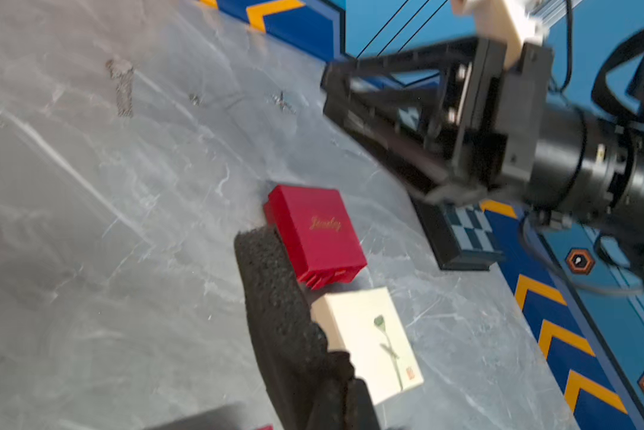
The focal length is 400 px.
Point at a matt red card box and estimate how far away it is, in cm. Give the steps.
Location: (308, 216)
Endpoints: (296, 186), (334, 282)
Size in pixels = √((334 − 296)² + (282 − 186)²) = 103 px
Real size ≈ 9.3 cm
Depth = focal length × real size / size in pixels = 400 × 9.3 / 103 = 36.1 cm
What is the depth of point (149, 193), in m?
0.322
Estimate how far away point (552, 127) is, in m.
0.197
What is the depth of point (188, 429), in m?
0.252
